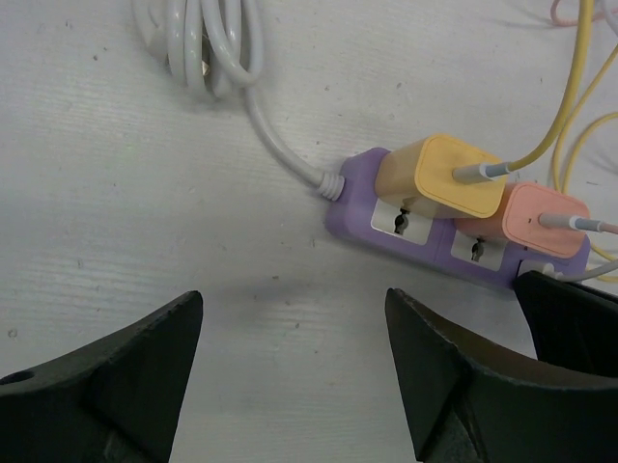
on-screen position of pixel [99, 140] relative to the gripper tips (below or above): above
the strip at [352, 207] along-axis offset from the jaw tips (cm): 5.6
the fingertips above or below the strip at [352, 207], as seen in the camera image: below
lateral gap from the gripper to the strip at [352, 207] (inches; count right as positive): +1.1
